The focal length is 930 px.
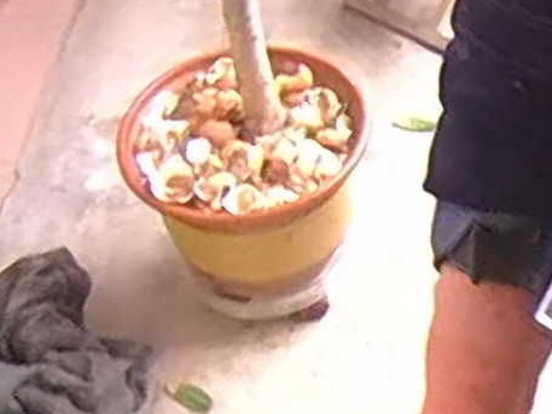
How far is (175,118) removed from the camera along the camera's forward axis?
1185mm

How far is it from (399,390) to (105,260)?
0.474 meters

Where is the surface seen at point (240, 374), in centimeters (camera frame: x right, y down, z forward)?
(-4.6, 22.4, 124.5)

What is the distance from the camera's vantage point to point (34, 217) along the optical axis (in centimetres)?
144.4

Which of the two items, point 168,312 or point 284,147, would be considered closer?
point 284,147

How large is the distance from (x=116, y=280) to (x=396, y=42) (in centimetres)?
70.8

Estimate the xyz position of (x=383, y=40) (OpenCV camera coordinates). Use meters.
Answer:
(0.199, -0.308, 1.716)

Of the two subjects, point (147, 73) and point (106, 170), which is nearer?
point (106, 170)

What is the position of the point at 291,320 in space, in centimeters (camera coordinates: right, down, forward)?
(2.2, 15.5, 126.9)

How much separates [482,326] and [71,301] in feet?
3.386

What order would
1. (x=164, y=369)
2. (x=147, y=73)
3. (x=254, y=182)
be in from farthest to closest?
(x=147, y=73) > (x=164, y=369) > (x=254, y=182)

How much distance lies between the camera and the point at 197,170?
1.095 m

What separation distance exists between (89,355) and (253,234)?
253 mm

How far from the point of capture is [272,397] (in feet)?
4.089

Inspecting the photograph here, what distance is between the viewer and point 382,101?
1.644 m

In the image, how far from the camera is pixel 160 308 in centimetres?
133.4

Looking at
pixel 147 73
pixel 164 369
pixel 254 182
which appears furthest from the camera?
pixel 147 73

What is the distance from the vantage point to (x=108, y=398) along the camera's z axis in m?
1.142

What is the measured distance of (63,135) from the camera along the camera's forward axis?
5.079ft

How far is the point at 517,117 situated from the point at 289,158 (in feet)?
2.478

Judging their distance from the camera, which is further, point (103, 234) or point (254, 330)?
point (103, 234)

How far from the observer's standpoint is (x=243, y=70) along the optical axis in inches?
43.74

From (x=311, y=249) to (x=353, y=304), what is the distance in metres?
0.149
